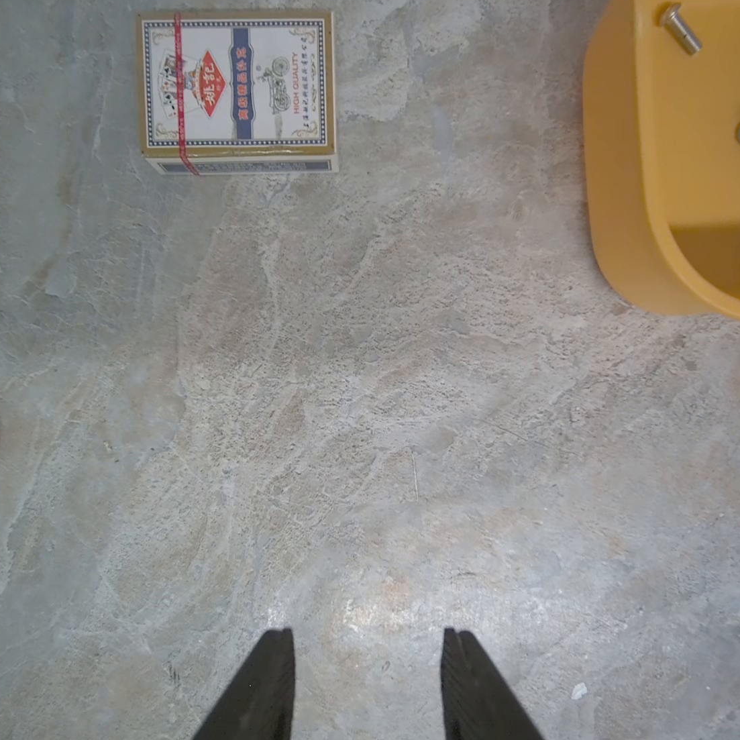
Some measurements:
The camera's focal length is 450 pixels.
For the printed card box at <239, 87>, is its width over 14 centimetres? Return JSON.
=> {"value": false}
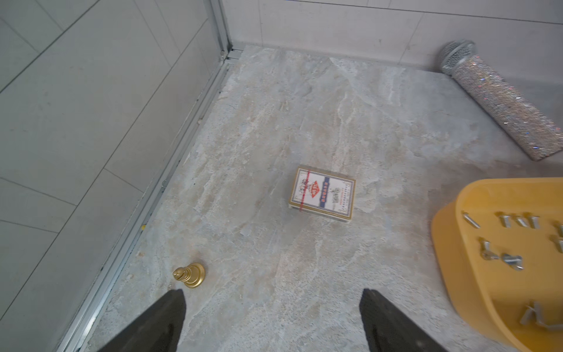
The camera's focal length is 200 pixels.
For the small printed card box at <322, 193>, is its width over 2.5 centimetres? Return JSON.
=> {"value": true}
